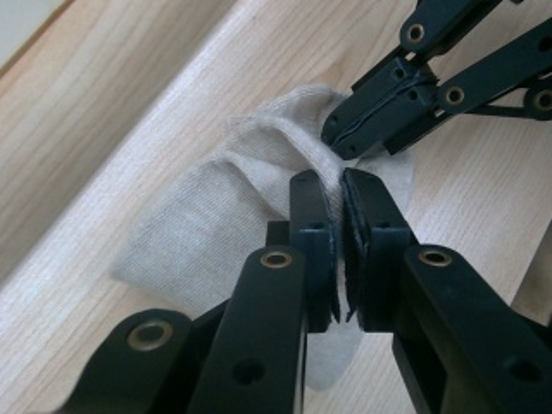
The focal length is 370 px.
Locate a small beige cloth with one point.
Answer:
[199,225]

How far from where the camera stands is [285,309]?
0.057 metres

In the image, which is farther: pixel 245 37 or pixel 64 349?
pixel 245 37

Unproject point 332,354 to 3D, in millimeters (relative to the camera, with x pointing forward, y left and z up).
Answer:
(133, -20, -53)

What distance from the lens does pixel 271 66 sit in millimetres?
150

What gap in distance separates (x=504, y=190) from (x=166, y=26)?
0.158 meters

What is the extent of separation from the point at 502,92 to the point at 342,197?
0.165 feet

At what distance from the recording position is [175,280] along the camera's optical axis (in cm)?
11.5

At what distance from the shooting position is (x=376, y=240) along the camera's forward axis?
0.230 feet

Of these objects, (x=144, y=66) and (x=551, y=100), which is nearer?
(x=551, y=100)

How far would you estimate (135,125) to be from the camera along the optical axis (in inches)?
5.47

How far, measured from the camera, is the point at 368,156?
4.97 inches

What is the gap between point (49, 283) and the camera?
0.129 m

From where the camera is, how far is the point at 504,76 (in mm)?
90

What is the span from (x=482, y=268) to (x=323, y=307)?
0.114 meters

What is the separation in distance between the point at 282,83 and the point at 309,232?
0.310 feet

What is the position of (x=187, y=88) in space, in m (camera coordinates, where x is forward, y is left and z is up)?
(0.143, 0.033, 0.045)

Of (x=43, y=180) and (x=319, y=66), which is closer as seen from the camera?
(x=43, y=180)
